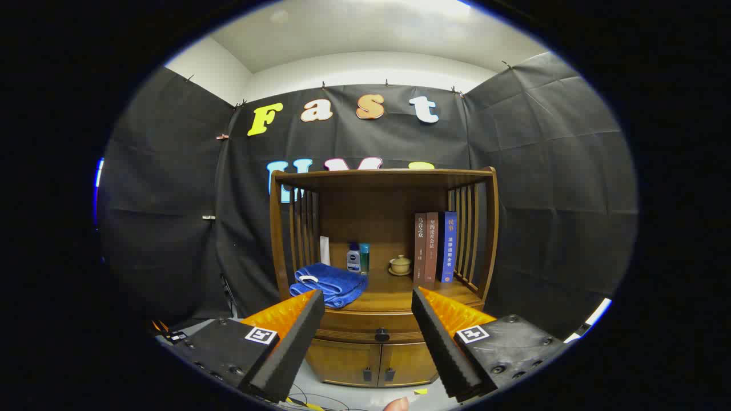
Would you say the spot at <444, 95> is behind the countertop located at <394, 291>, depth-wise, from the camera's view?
Yes.
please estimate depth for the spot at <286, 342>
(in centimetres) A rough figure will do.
I'd estimate 6 cm.
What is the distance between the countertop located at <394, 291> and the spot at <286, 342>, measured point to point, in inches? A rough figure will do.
Around 20 in.
